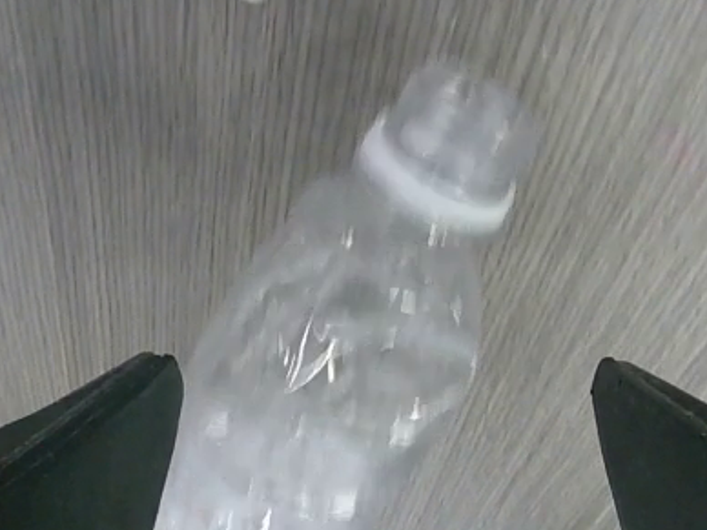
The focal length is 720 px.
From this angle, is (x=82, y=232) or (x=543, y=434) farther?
(x=543, y=434)

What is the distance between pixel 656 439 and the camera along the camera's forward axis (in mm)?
110

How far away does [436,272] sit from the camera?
0.647 feet

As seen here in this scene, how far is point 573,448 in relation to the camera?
255mm

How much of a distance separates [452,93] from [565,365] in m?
0.104

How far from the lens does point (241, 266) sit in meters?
0.200

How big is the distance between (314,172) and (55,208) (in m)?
0.068

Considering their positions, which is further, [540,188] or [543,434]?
[543,434]

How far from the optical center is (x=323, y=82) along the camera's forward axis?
6.36 inches

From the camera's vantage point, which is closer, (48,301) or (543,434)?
(48,301)

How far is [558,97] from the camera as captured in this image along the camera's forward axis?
161 mm

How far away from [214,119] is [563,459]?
178 millimetres

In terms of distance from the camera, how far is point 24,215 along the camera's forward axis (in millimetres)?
191

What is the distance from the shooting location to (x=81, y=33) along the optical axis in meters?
0.156

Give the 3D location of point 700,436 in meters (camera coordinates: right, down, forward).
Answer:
(0.048, 0.024, 0.094)

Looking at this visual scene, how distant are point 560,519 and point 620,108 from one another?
19.3 centimetres

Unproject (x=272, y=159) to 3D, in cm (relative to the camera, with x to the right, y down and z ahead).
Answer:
(-1.9, -2.6, 17.6)

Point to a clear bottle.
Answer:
(348, 385)
